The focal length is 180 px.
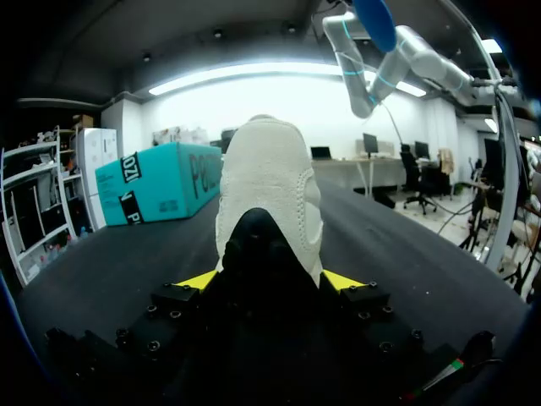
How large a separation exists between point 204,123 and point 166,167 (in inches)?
123.03

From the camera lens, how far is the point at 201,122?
9.394 ft

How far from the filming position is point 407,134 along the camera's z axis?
296.5 cm

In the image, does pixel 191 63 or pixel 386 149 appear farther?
pixel 386 149

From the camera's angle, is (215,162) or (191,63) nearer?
(215,162)

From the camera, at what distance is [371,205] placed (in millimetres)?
317

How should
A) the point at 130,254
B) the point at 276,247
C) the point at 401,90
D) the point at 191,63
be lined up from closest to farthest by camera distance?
the point at 276,247 → the point at 130,254 → the point at 191,63 → the point at 401,90

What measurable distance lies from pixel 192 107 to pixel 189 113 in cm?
12.7

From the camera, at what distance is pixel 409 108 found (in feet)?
9.217

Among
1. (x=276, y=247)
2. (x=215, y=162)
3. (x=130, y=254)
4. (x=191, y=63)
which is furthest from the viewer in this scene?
(x=191, y=63)

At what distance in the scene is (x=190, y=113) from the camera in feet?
9.243

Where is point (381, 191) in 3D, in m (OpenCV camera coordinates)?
(2.372, -0.342, 3.299)

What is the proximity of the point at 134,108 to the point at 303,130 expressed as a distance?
11.549 feet

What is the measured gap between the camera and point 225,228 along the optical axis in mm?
84

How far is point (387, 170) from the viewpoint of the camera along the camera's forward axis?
3.187m

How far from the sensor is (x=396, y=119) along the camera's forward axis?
114.07 inches

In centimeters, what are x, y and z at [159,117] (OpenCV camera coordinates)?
(-228.4, -183.3, 279.7)

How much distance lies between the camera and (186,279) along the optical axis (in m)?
0.151

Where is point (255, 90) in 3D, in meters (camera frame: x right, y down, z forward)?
(-0.279, -2.150, 2.758)

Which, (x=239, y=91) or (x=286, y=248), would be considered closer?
(x=286, y=248)

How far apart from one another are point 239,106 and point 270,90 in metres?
0.651

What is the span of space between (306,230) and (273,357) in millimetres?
76

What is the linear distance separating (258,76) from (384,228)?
11.577ft
